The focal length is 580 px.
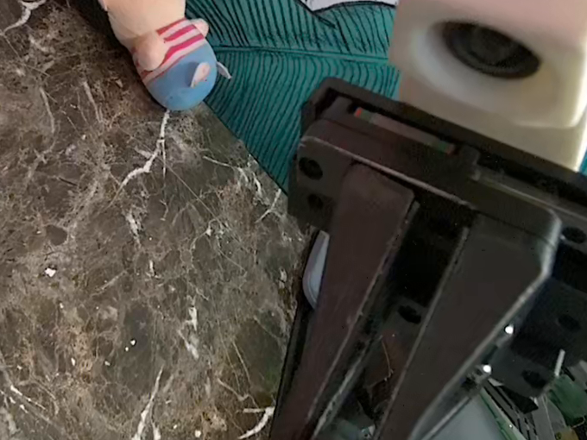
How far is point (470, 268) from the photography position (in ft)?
0.46

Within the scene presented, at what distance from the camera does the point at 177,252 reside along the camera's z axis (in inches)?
20.70

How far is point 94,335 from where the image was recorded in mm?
421

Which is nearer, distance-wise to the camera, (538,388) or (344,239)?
(344,239)

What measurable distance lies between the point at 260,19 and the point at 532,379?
1.909 feet

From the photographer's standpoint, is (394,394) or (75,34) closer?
(394,394)

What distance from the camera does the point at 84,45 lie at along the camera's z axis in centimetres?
55.0

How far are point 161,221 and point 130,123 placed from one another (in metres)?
0.10

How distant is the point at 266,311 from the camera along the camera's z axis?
0.59 m

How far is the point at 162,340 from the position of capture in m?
0.47

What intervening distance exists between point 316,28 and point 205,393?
412mm

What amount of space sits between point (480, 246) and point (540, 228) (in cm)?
1.6

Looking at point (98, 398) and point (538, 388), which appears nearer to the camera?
point (538, 388)

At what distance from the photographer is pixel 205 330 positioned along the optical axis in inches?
20.14

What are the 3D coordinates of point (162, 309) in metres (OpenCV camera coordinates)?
(-0.108, 0.067, 0.483)

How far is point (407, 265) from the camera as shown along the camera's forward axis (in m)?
0.16

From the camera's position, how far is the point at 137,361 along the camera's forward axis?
43.9 centimetres

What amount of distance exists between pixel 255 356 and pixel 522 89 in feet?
1.54

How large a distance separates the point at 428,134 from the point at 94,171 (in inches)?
15.18

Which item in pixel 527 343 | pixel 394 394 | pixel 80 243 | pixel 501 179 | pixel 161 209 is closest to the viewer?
pixel 394 394

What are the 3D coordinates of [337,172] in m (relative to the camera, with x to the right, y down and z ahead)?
(0.012, -0.013, 0.164)

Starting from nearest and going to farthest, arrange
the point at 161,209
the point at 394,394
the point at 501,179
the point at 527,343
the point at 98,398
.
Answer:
the point at 394,394 < the point at 501,179 < the point at 527,343 < the point at 98,398 < the point at 161,209

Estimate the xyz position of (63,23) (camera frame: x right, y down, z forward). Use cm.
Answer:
(-22.1, -17.7, 54.1)
